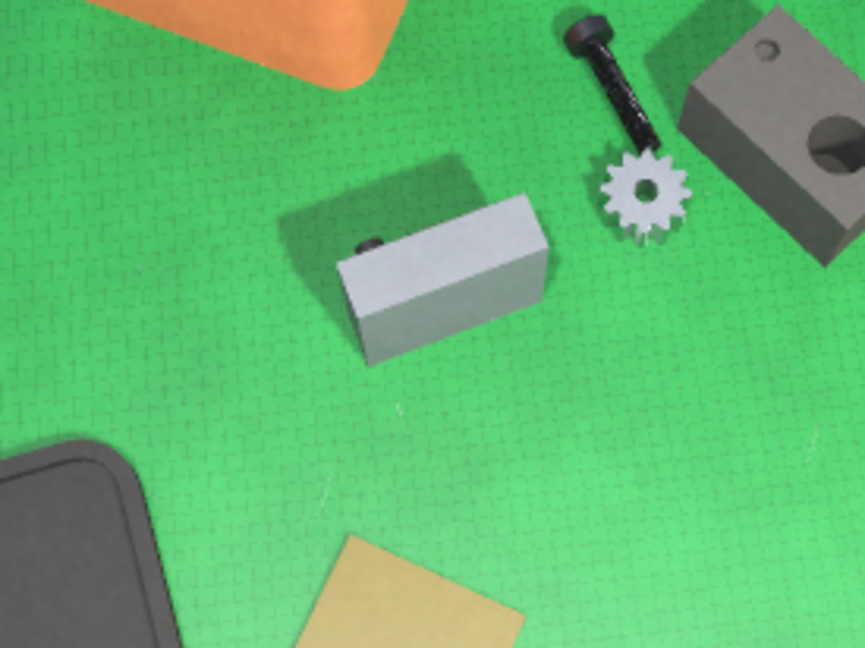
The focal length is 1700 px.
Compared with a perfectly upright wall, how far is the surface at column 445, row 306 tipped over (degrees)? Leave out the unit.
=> 0
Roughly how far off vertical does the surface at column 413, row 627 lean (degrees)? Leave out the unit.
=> 90
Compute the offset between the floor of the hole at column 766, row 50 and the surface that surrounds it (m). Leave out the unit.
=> 0.006
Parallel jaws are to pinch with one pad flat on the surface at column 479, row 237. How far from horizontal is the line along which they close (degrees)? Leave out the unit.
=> 90
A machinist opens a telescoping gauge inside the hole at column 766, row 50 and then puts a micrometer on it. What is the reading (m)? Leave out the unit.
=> 0.011
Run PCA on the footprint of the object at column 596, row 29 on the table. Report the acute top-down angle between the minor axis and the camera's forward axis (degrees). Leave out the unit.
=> 65
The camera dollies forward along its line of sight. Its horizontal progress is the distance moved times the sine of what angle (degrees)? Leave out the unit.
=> 17
